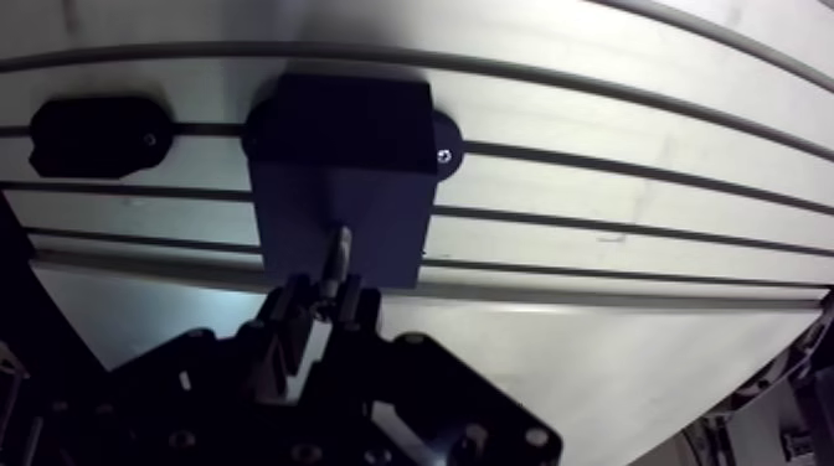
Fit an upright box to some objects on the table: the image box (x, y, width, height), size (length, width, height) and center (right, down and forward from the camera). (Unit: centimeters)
black plastic bracket: [30, 97, 144, 81], [10.0, 4.1, 2.6], [-18.4, -5.6, 22.4] cm

